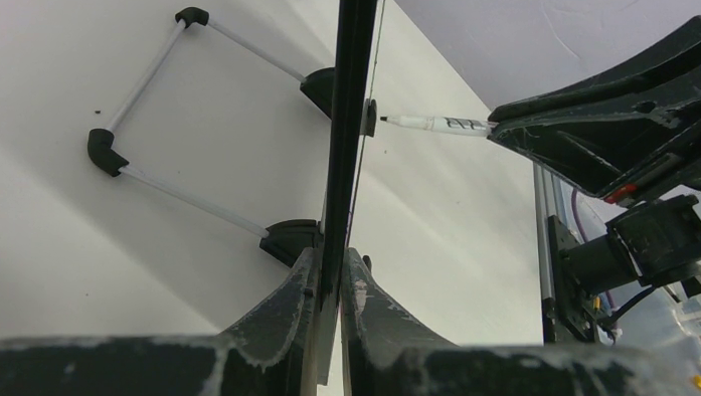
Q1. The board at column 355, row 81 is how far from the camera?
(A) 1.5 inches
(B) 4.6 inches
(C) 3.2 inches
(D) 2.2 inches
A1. (C)

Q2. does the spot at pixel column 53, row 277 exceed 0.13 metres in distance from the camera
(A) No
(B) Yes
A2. (B)

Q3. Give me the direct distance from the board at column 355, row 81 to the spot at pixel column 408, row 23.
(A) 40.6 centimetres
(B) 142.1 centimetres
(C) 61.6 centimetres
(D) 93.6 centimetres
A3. (C)

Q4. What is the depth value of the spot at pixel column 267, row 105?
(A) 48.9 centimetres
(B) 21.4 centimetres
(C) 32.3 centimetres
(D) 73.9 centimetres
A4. (C)

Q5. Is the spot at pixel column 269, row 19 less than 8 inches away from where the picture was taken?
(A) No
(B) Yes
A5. (A)

